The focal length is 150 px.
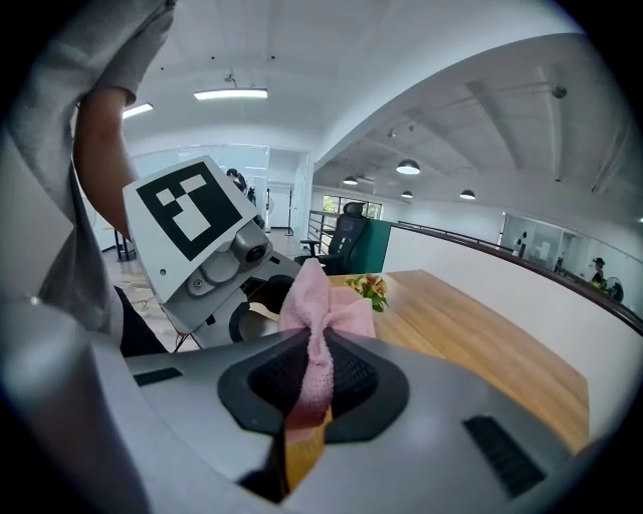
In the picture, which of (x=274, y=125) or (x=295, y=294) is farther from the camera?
(x=274, y=125)

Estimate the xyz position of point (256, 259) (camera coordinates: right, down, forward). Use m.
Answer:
(-0.054, 0.005, 0.120)

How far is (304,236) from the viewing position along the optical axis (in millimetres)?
3769

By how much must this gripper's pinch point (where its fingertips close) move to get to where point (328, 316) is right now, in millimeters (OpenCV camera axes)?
(11, -5, 3)

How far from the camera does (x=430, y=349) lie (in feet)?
0.946

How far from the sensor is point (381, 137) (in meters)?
3.454

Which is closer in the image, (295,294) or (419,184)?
(295,294)

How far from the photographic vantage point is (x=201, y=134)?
2.247 m

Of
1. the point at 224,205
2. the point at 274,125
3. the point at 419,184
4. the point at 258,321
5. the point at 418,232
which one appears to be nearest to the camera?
the point at 224,205

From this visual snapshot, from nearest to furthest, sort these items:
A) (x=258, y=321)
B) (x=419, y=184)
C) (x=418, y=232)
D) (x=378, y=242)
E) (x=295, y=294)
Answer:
(x=295, y=294)
(x=258, y=321)
(x=418, y=232)
(x=378, y=242)
(x=419, y=184)

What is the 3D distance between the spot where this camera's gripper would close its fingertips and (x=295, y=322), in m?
0.014

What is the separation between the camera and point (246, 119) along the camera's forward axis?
243.1 centimetres

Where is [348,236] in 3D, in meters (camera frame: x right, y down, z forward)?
(0.280, -0.183, 1.611)

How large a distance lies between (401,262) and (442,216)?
5.714 meters

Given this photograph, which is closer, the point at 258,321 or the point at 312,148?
the point at 258,321

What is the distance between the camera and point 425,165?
443.9 cm

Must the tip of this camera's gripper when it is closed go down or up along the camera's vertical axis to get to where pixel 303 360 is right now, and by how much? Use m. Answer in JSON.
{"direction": "down", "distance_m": 0.018}

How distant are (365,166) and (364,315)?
638.1cm

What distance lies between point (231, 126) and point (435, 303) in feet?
13.915

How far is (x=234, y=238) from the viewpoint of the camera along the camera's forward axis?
99mm

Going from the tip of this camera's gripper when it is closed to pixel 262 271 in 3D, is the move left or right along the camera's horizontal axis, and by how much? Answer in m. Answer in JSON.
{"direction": "left", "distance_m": 0.048}

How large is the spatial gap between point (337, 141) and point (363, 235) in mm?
1779

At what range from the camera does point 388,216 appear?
6.024m

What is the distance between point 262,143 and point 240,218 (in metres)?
3.806

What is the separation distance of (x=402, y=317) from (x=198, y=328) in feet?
1.596

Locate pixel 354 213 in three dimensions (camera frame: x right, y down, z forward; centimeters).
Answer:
(34.6, -43.5, 159.1)

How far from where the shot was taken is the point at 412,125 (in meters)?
2.539
